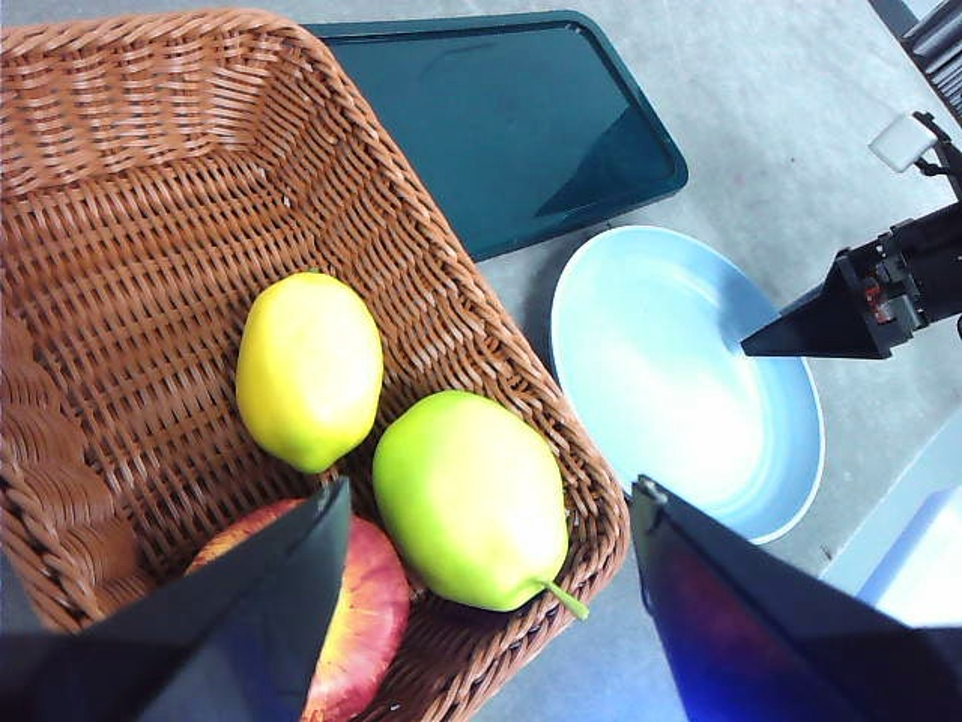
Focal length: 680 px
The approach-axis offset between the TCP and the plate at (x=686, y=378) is 11.5 in.
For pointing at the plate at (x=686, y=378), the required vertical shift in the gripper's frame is down.
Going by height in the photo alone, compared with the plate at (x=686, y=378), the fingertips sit lower.
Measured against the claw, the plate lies right.
